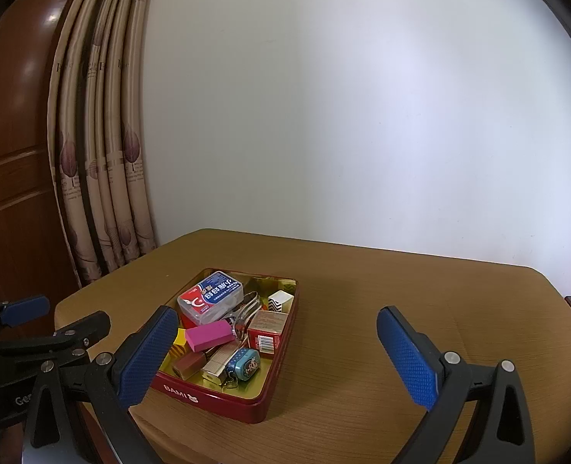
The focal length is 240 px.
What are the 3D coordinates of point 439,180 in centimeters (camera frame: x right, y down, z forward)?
(40.5, -13.8, 51.9)

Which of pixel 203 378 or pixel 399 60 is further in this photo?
pixel 399 60

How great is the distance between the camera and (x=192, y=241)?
701 millimetres

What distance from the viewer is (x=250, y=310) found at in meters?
0.34

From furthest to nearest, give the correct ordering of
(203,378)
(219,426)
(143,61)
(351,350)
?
(143,61)
(351,350)
(203,378)
(219,426)

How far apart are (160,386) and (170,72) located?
99.4 centimetres

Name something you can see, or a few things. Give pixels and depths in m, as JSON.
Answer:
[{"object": "pink block", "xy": [208, 334], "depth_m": 0.270}, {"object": "red carton", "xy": [267, 326], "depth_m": 0.284}, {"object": "brown table", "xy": [394, 285], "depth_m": 0.458}, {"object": "red BAMI tin", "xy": [217, 395], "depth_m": 0.179}, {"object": "teal keychain tin", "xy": [245, 364], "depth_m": 0.241}, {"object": "black-and-white zigzag block", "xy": [280, 301], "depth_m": 0.367}]

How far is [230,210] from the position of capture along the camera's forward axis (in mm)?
780

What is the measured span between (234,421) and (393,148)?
640 mm

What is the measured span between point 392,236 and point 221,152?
58.2 cm

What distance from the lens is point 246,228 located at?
0.78m

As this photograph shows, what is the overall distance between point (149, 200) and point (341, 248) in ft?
2.72

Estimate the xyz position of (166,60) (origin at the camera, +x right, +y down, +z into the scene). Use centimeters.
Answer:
(-47.1, -70.2, 68.4)

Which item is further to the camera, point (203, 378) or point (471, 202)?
point (471, 202)

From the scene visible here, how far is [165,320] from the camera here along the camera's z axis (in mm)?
93

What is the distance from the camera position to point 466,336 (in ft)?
0.93

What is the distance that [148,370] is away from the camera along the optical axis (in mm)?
72

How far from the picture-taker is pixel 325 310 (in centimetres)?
39.6
